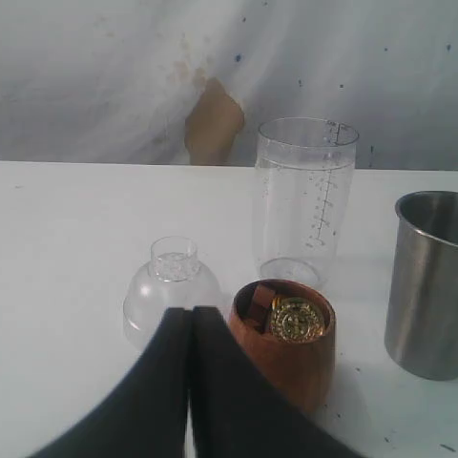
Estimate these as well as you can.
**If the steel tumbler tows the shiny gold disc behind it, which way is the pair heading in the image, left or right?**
right

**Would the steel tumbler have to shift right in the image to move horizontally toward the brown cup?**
no

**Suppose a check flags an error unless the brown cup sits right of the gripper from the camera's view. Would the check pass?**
yes

